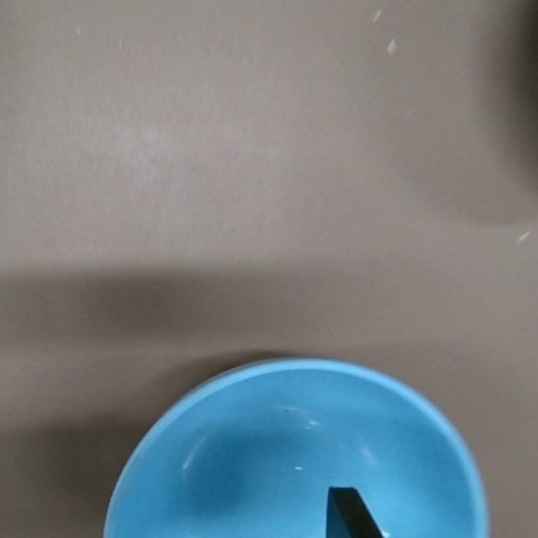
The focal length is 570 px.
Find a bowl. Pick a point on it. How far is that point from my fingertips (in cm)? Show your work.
Where the fingertips would meet: pixel (160, 499), depth: about 16.4 cm
Bowl: pixel (216, 513), depth: about 23.7 cm
Ahead = object depth - fingertip depth = 23.7 - 16.4 = 7.3 cm
Right of the fingertips: about 1.8 cm
Down from the fingertips: about 3.3 cm
Straight-line distance = sqrt(ahead^2 + right^2 + down^2) = sqrt(7.3^2 + 1.8^2 + 3.3^2) = 8.2 cm
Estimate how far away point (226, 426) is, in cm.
22.7
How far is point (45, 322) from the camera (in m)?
0.24
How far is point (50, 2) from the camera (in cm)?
22.7
